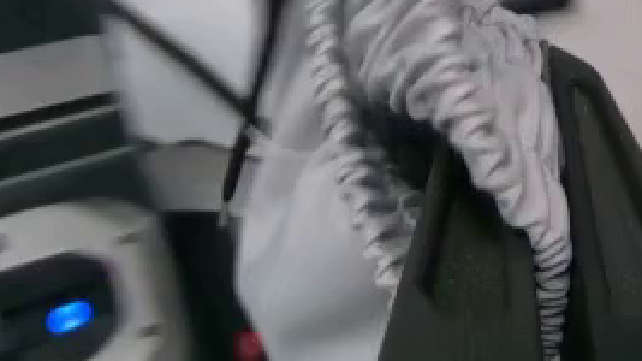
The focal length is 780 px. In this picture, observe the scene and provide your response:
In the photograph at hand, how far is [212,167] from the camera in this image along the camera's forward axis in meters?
0.789

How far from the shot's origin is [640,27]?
4.105 ft

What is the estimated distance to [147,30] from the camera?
1165 mm

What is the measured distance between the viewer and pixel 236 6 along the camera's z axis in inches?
46.85

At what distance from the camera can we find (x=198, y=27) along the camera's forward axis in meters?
1.169
